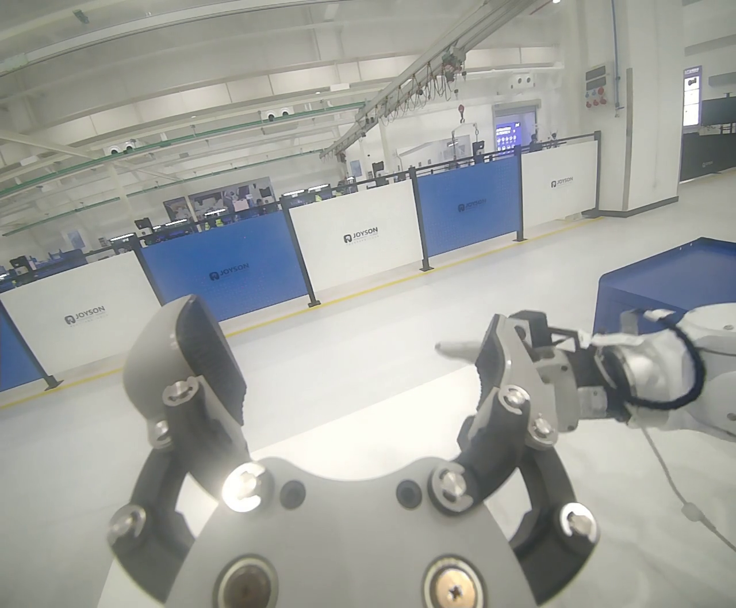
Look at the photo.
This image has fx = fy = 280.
> What depth would a depth sensor at the camera report for the spot at pixel (523,231)? Use a full sentence.
The camera is separated from the spot at pixel (523,231) by 3.62 m.
> What distance separates the spot at pixel (523,231) from the spot at pixel (547,182)? Use a full sentence.
The distance separating the spot at pixel (523,231) and the spot at pixel (547,182) is roughly 0.65 m.
> depth from camera for the spot at pixel (628,63)
Use a full sentence.
In camera coordinates, the spot at pixel (628,63) has a depth of 2.71 m.
